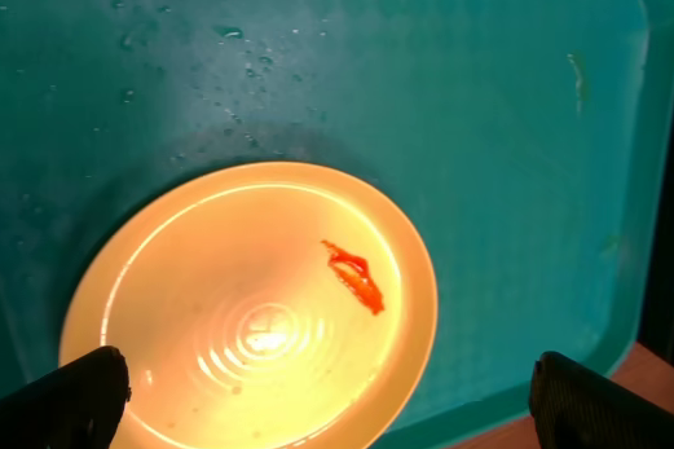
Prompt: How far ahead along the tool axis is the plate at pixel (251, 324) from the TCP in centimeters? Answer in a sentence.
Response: The forward offset of the plate at pixel (251, 324) from the gripper's fingertips along the gripper's pointing direction is 10.4 cm.

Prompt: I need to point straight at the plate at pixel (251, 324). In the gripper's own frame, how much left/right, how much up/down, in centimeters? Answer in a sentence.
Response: The in-plane displacement from the gripper axis to the plate at pixel (251, 324) amounts to 4.0 cm to the left and 7.4 cm down.

